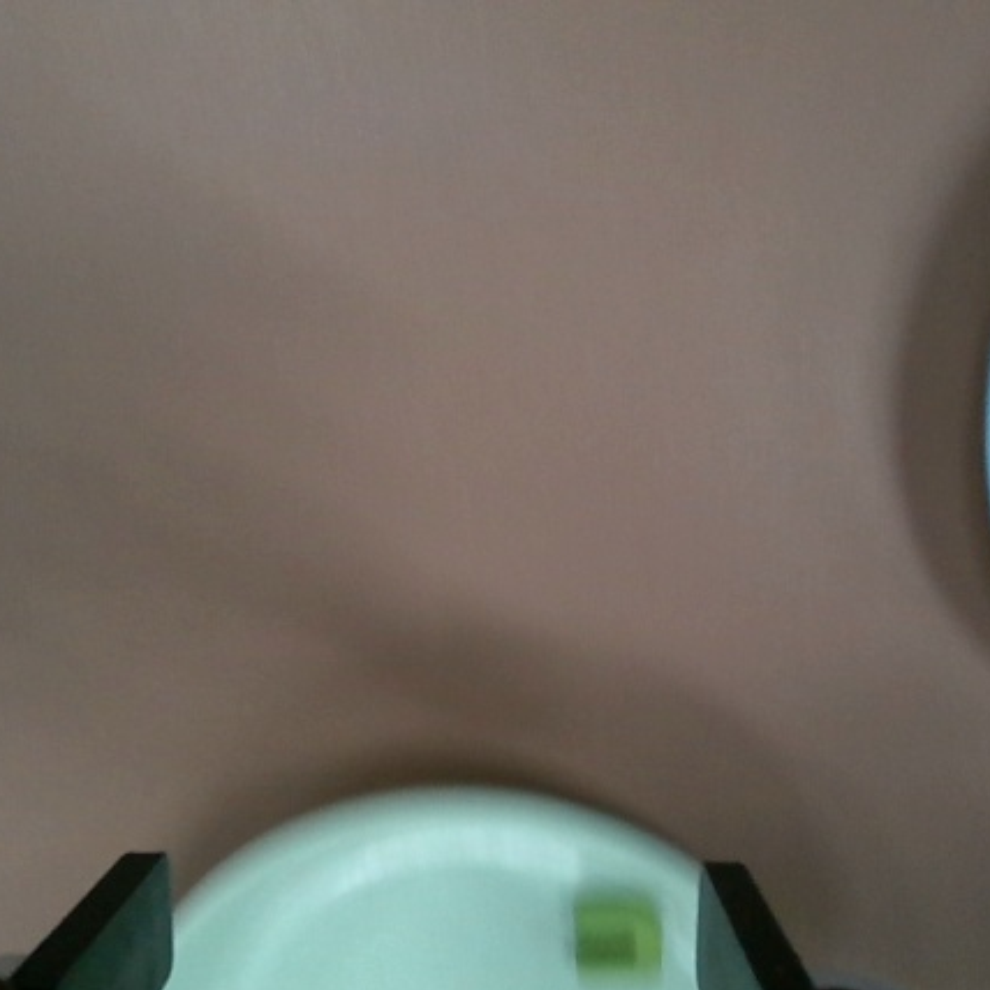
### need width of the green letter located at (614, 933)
Roughly 2.4 centimetres

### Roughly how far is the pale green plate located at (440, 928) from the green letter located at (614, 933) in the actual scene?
Roughly 4.8 centimetres

